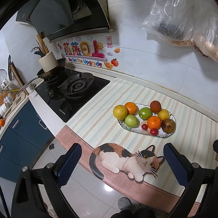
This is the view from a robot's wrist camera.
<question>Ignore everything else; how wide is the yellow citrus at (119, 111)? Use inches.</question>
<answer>2.4 in.</answer>
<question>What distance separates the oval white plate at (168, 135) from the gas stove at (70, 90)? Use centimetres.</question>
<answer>63.9 cm.</answer>
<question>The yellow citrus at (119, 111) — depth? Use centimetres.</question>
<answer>42.3 cm.</answer>
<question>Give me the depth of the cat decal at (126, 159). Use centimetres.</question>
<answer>38.1 cm.</answer>
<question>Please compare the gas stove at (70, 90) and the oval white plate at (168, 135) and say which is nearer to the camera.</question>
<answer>The oval white plate.</answer>
